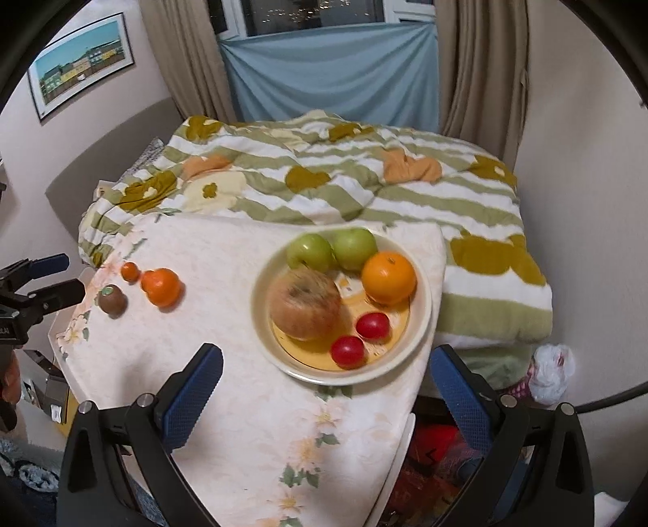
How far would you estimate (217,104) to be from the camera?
121.6cm

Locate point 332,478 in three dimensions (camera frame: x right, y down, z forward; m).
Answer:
(0.007, 0.184, 0.174)

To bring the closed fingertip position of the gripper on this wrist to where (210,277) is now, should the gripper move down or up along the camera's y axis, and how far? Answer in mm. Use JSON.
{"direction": "up", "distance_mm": 35}

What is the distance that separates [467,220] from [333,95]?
1141 millimetres

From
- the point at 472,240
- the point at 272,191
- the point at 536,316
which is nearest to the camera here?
the point at 536,316

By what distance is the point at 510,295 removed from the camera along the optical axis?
35.8cm

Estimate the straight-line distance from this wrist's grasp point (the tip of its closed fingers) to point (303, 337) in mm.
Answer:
100

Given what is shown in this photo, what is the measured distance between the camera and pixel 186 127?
977 millimetres

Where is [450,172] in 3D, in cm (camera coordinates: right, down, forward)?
(43.8, -36.2, 73.1)

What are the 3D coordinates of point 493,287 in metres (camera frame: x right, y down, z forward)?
(0.310, 0.018, 0.379)

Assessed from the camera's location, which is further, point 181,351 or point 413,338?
point 181,351

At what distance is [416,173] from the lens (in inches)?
28.95

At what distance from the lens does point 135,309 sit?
12.68 inches

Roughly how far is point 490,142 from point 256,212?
121.9 centimetres

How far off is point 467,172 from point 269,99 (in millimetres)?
1297

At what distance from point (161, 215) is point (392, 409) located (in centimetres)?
58.7

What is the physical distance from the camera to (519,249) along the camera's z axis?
400mm

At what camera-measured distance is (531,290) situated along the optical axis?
342mm

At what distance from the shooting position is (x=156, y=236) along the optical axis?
42.9 cm

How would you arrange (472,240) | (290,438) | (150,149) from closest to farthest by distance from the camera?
(290,438), (472,240), (150,149)

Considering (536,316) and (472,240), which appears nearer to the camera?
(536,316)

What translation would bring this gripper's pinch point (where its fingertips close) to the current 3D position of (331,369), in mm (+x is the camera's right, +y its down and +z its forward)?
(6, 55, 106)

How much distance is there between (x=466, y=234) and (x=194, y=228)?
24.01 inches

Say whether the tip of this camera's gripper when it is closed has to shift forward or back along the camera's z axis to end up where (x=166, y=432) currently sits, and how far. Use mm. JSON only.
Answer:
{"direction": "back", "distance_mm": 75}

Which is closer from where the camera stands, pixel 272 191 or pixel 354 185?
pixel 354 185

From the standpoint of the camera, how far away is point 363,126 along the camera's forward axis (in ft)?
3.448

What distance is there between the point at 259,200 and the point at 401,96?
1.042 metres
